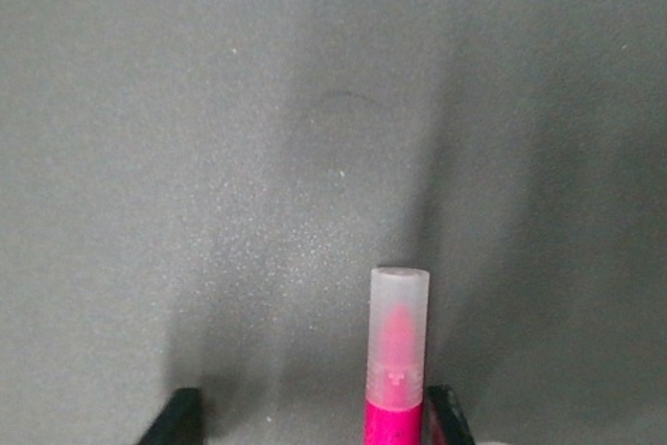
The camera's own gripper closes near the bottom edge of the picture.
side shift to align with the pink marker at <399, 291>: 23 millimetres right.
